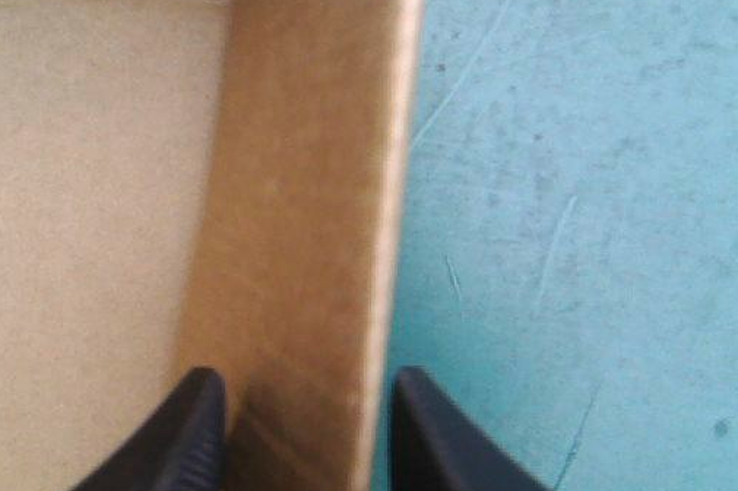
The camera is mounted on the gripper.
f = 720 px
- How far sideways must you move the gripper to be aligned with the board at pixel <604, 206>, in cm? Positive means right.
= 7.9
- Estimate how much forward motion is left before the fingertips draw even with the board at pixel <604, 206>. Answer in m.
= 0.076
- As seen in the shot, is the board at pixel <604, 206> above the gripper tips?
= yes
